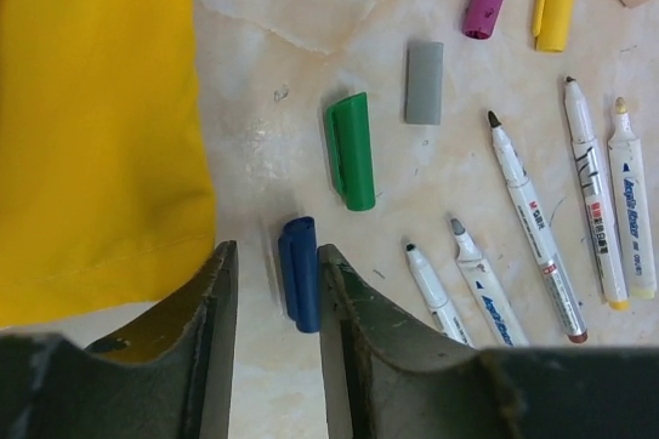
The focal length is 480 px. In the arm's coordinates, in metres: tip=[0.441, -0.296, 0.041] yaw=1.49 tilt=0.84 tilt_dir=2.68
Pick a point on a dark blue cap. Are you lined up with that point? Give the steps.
Dark blue cap: pixel (299, 234)
Going straight down, the gripper lands at: (257, 244)
Gap right in the image ≈ 0.012 m
Gap up in the image ≈ 0.005 m
Image right, in the arm's axes = (cos(yaw), sin(yaw)) = (cos(1.49), sin(1.49)) = (0.081, 0.997)
Image up, in the arm's axes = (-sin(yaw), cos(yaw)) = (-0.997, 0.081)
Move = gap right × image right + gap up × image up = 0.012 × (0.081, 0.997) + 0.005 × (-0.997, 0.081) = (-0.004, 0.012) m
Target = tip + move = (0.441, -0.296) + (-0.004, 0.012) = (0.437, -0.284) m
Length of the move = √((-0.004)² + 0.012²) = 0.013 m
Lined up (within 0.02 m)? 0.013 < 0.02, so yes
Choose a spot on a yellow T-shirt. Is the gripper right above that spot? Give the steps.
Yellow T-shirt: pixel (47, 194)
Going straight down, the gripper lands at: (257, 244)
Gap right in the image ≈ -0.065 m
Gap up in the image ≈ 0.023 m
Image right, in the arm's axes = (cos(yaw), sin(yaw)) = (cos(1.49), sin(1.49)) = (0.081, 0.997)
Image up, in the arm's axes = (-sin(yaw), cos(yaw)) = (-0.997, 0.081)
Move = gap right × image right + gap up × image up = -0.065 × (0.081, 0.997) + 0.023 × (-0.997, 0.081) = (-0.028, -0.063) m
Target = tip + move = (0.441, -0.296) + (-0.028, -0.063) = (0.413, -0.359) m
Length of the move = √((-0.028)² + (-0.063)²) = 0.069 m
Lined up (within 0.02 m)? 0.069 ≥ 0.02, so no
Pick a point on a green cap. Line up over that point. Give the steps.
Green cap: pixel (347, 127)
Going straight down, the gripper lands at: (257, 244)
Gap right in the image ≈ 0.030 m
Gap up in the image ≈ 0.041 m
Image right, in the arm's axes = (cos(yaw), sin(yaw)) = (cos(1.49), sin(1.49)) = (0.081, 0.997)
Image up, in the arm's axes = (-sin(yaw), cos(yaw)) = (-0.997, 0.081)
Move = gap right × image right + gap up × image up = 0.030 × (0.081, 0.997) + 0.041 × (-0.997, 0.081) = (-0.038, 0.033) m
Target = tip + move = (0.441, -0.296) + (-0.038, 0.033) = (0.403, -0.263) m
Length of the move = √((-0.038)² + 0.033²) = 0.050 m
Lined up before the move (within 0.02 m)? 0.050 ≥ 0.02, so no
